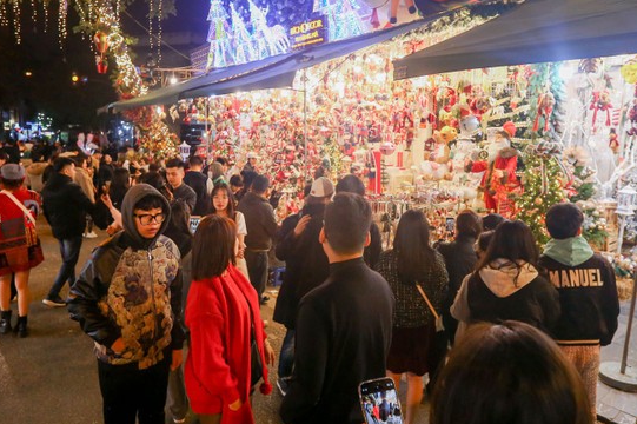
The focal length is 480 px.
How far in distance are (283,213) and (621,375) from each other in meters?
5.58

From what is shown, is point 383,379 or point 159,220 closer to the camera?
point 383,379

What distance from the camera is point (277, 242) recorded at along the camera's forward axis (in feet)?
14.3

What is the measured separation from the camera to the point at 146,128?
15351 millimetres

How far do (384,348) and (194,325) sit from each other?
988 mm

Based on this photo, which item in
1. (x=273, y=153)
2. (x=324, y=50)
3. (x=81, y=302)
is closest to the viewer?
(x=81, y=302)

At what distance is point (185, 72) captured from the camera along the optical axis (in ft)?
60.5

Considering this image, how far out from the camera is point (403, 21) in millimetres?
9086

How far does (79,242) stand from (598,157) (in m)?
7.53

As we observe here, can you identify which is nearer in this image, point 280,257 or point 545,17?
point 280,257

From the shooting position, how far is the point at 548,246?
3109 mm

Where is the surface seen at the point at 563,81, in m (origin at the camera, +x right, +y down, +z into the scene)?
(3.25, -1.73, 6.31)

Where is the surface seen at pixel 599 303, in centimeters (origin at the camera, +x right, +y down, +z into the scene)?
(175, 57, 300)

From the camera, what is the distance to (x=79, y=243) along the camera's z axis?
239 inches

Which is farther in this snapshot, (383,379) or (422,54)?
(422,54)

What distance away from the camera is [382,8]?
925cm

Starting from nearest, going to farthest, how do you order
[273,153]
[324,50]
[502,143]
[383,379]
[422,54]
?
[383,379] < [422,54] < [502,143] < [324,50] < [273,153]

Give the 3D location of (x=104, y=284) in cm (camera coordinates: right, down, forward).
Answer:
(-119, 40, 264)

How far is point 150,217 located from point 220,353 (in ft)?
2.81

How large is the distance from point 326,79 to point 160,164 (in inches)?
240

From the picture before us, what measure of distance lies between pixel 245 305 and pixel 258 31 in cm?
1358

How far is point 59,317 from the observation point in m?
5.80

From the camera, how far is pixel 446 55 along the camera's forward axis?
13.9 feet
